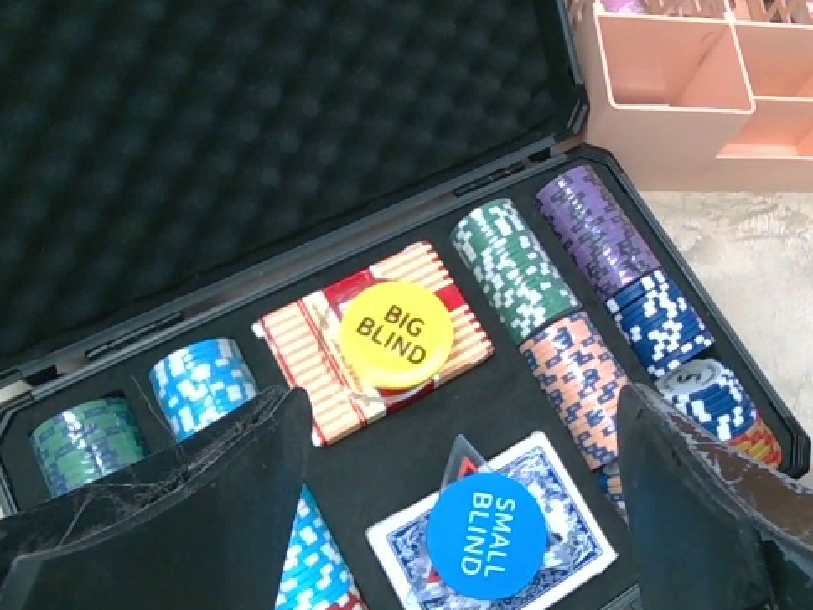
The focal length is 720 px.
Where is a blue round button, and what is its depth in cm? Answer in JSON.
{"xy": [485, 520], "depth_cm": 29.7}
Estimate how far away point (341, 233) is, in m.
0.357
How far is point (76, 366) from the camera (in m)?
0.321
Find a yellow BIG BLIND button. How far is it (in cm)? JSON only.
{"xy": [396, 324], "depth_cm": 32.2}
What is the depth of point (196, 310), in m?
0.336
